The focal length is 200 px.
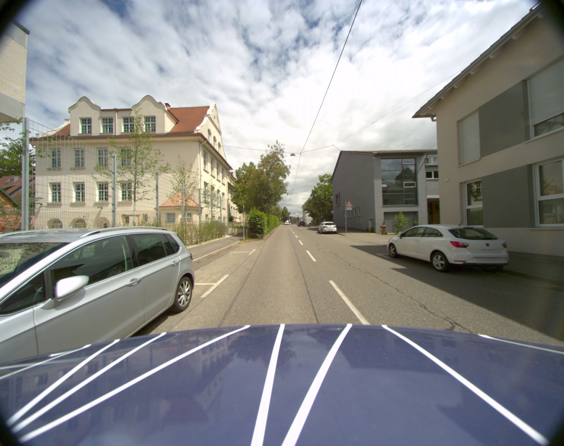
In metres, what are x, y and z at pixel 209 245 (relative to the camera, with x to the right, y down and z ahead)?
(-5.24, 1.47, 14.06)

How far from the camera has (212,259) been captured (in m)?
9.79

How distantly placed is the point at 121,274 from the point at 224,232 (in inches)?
673

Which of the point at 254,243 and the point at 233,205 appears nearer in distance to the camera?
the point at 254,243

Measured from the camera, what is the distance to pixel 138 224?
899 cm

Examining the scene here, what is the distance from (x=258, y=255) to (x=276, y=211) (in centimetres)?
4888

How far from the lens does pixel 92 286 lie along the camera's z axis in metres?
2.59

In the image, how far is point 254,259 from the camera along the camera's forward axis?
31.9 ft

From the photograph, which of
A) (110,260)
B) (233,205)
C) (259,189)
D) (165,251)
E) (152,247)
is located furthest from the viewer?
(233,205)

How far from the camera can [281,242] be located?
16.4m

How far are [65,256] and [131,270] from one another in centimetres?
239

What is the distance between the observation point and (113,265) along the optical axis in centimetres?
241

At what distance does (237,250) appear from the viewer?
12.7m

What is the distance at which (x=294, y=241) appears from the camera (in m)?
17.1

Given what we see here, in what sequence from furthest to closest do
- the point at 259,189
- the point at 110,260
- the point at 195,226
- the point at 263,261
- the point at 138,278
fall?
the point at 259,189 → the point at 195,226 → the point at 263,261 → the point at 138,278 → the point at 110,260

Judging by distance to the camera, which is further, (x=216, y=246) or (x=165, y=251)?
(x=216, y=246)

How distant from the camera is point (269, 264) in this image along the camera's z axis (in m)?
8.23

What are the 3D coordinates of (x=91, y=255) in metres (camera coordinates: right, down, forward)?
(-2.18, 0.34, 2.25)

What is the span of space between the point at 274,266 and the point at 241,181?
3985 cm

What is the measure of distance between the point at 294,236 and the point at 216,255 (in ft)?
39.8

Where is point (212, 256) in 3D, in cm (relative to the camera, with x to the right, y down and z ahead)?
(-369, 164, 1041)

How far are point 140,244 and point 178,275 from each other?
85cm

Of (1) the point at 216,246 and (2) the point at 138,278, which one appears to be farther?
(1) the point at 216,246
